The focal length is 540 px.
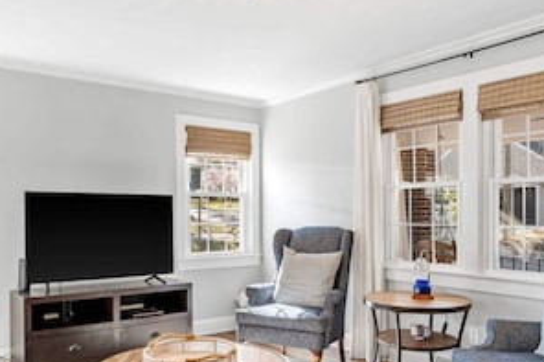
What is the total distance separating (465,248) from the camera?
3.81 m

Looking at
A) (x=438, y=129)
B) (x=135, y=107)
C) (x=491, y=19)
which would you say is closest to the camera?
(x=491, y=19)

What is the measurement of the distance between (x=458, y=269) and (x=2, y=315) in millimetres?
3566

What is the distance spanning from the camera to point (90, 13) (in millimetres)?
3423

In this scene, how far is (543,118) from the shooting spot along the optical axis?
3544 mm

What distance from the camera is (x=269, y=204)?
5.66 m

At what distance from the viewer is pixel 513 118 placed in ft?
12.2

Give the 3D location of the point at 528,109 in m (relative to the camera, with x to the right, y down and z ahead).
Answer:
(1.66, -0.45, 3.50)

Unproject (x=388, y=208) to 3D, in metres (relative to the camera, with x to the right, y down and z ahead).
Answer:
(0.97, 0.24, 4.44)

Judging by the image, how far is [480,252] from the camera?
3.72 m

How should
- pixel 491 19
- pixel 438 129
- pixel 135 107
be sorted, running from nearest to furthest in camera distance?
pixel 491 19
pixel 438 129
pixel 135 107

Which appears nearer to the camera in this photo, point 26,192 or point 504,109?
point 504,109

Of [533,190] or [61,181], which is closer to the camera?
[533,190]

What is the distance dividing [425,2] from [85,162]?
3092mm

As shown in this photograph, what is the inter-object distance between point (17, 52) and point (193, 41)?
140 centimetres

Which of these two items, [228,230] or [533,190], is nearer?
[533,190]

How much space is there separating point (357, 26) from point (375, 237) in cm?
166

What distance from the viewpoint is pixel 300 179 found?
17.3 feet

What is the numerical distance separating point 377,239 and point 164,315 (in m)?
1.90

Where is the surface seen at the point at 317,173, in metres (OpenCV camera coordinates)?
(0.43, -0.06, 5.09)

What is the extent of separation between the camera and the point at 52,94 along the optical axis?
15.2ft

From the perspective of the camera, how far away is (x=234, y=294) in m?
5.54

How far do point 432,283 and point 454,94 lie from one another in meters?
1.40
